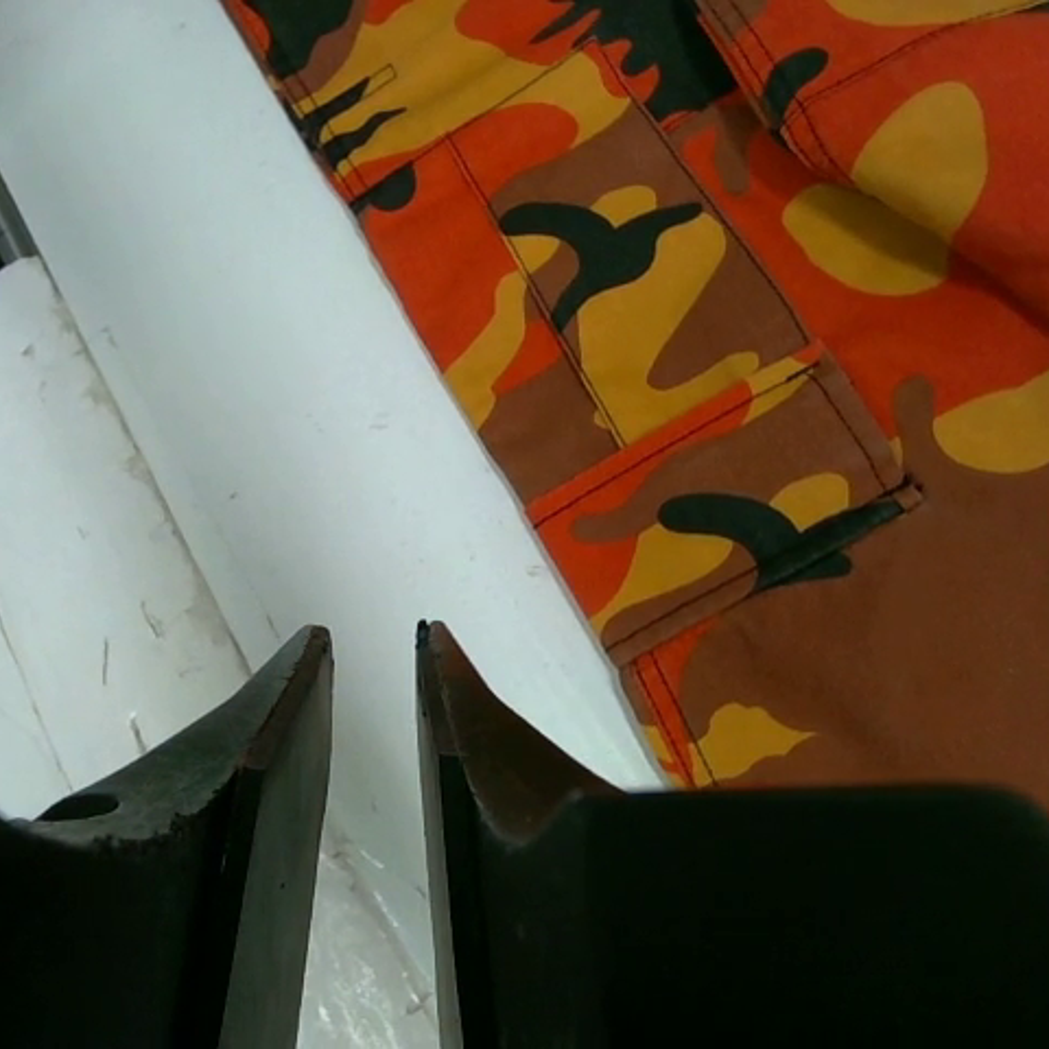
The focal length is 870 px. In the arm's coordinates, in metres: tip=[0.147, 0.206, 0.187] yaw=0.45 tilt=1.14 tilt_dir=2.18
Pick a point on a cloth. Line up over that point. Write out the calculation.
Cloth: at (741, 267)
Where the gripper would land: (540, 690)
Offset right in the image ≈ 0.078 m
Offset up in the image ≈ 0.140 m
Image right, in the arm's axes = (cos(yaw), sin(yaw)) = (cos(0.45), sin(0.45)) = (0.900, 0.435)
Image up, in the arm's axes = (-sin(yaw), cos(yaw)) = (-0.435, 0.900)
Move = offset right * image right + offset up * image up = 0.078 * (0.900, 0.435) + 0.140 * (-0.435, 0.900) = (0.009, 0.160) m
Target = tip + move = (0.147, 0.206) + (0.009, 0.160) = (0.156, 0.366) m
Distance to move = sqrt(0.009^2 + 0.160^2) = 0.160 m
Lined up to begin with (within 0.02 m)? 0.160 >= 0.02, so no
